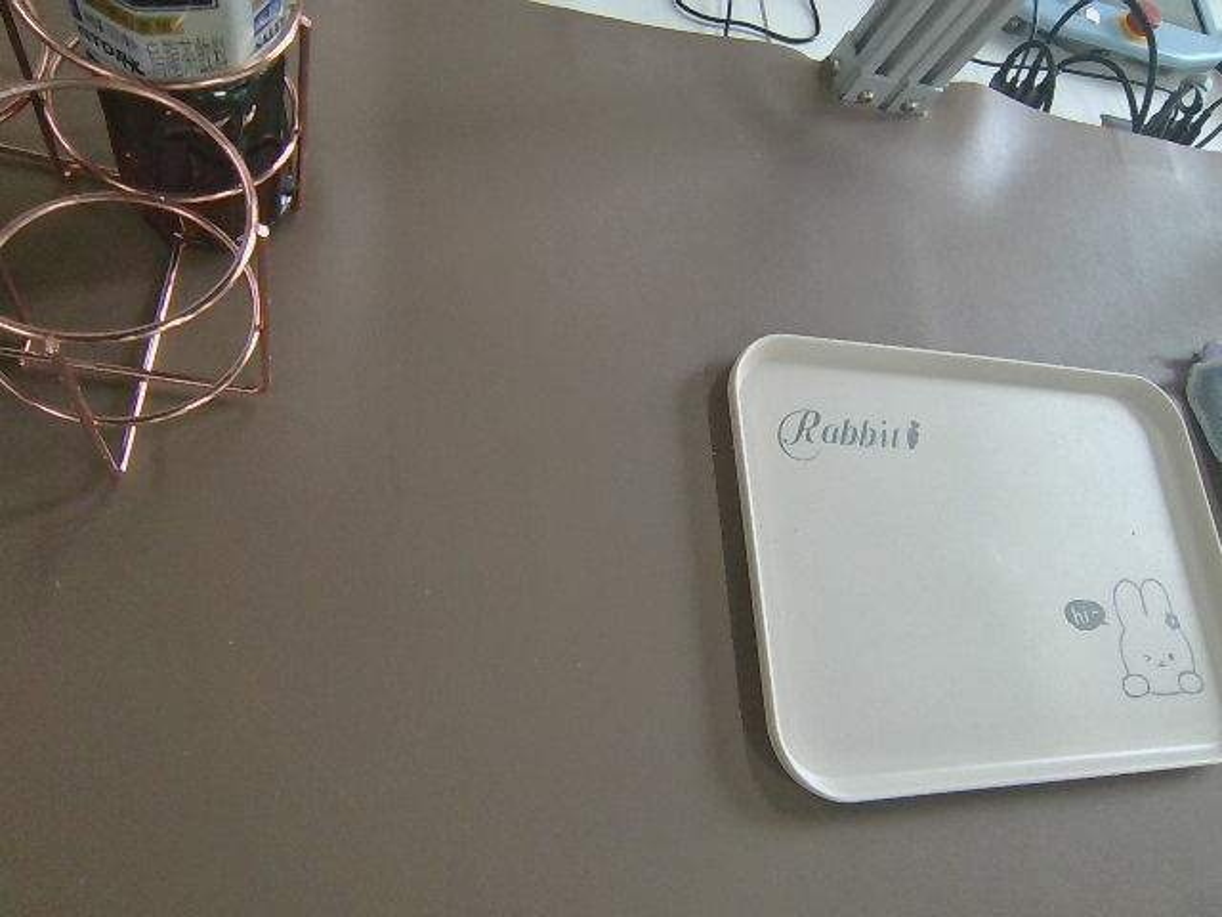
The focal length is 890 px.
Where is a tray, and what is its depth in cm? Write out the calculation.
Pixel: (986, 554)
Edges: (963, 357), (1008, 784)
Span in the image = √((1008 - 963)² + (784 - 357)²) = 429 px
True span ≈ 22.2 cm
Depth = focal length × true span / span in the image = 890 × 22.2 / 429 = 46.1 cm
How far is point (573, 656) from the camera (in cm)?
36.5
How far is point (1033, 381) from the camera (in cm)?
51.0
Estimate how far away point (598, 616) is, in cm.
37.5
